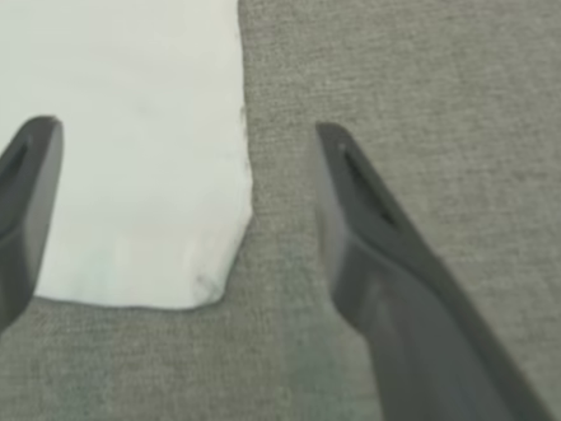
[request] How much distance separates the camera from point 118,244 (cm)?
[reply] approximately 14.9cm
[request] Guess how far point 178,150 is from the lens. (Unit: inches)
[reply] approximately 6.2in
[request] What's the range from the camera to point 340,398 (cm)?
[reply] approximately 14.5cm
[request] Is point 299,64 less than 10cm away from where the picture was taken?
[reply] no
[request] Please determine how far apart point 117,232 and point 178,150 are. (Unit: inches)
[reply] approximately 1.0in
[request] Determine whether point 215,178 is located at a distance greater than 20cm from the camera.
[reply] no
